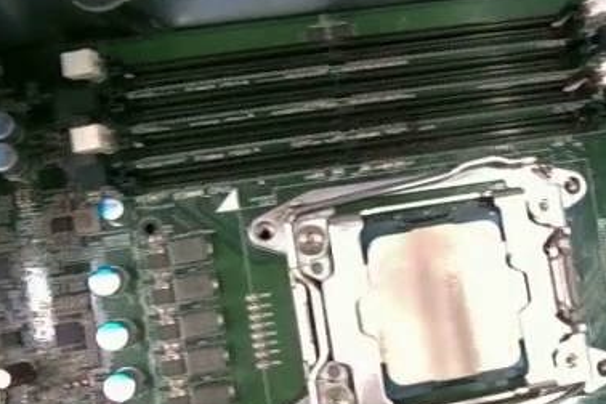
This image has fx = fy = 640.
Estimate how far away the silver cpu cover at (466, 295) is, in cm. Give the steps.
Actual size ≈ 8.1 cm
Edge pixels: (299, 326), (572, 277)
Size in the image = √((572 − 299)² + (326 − 277)²) = 277 px
Depth = focal length × actual size ÷ size in the image = 640 × 8.1 ÷ 277 = 18.7 cm
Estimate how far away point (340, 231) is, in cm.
18.0
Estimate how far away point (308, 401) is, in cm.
18.1
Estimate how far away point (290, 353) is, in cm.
18.3
